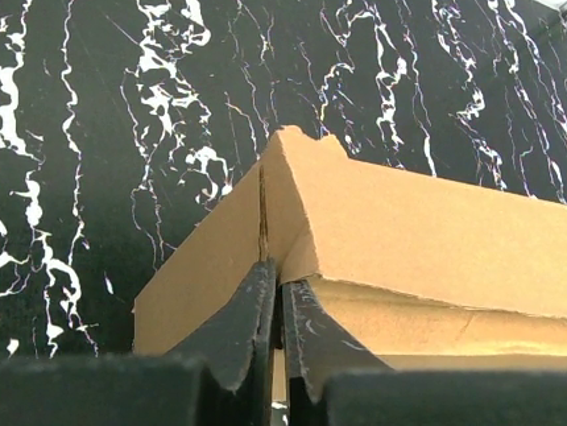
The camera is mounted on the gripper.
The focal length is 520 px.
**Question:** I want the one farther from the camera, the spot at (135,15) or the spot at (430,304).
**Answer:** the spot at (135,15)

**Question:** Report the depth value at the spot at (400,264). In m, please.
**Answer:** 0.150 m

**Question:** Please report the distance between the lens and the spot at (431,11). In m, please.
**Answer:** 0.586 m

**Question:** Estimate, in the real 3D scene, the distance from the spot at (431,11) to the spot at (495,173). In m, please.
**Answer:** 0.206 m

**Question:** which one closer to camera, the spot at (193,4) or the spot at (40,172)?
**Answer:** the spot at (40,172)

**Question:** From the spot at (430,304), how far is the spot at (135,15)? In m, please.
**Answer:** 0.327 m

